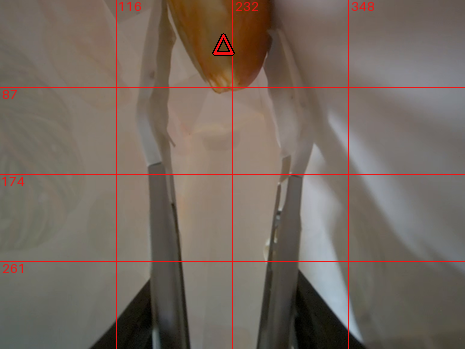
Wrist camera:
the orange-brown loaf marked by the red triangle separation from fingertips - 11 cm
